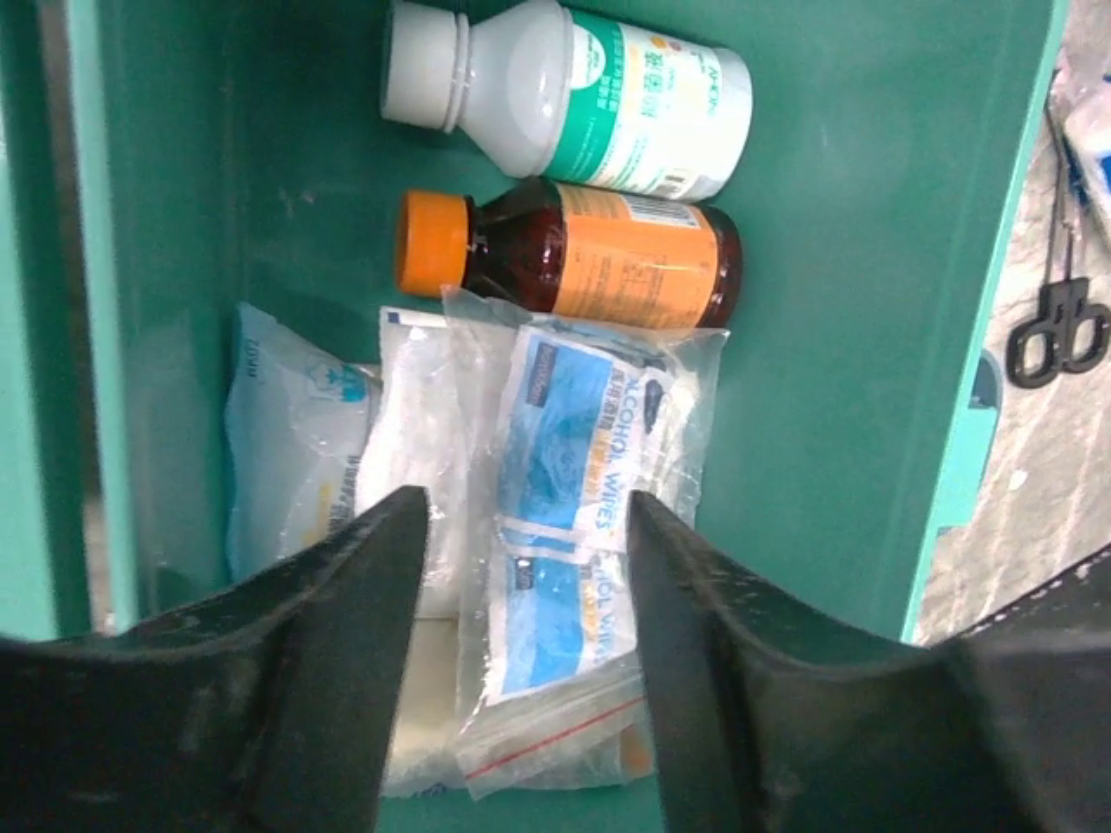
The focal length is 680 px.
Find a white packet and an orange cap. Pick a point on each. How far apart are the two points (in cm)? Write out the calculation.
White packet: pixel (295, 452), depth: about 18.7 cm
Orange cap: pixel (434, 242), depth: about 18.0 cm
Difference in the image plane: about 6.9 cm
Depth difference = 18.7 - 18.0 = 0.7 cm
Distance = sqrt(difference in the image plane^2 + depth difference^2) = sqrt(6.9^2 + 0.7^2) = 6.9 cm
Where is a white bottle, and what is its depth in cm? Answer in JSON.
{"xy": [584, 98], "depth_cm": 17.4}
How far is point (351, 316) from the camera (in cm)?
21.0
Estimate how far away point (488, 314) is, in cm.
18.4
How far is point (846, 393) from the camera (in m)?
0.17
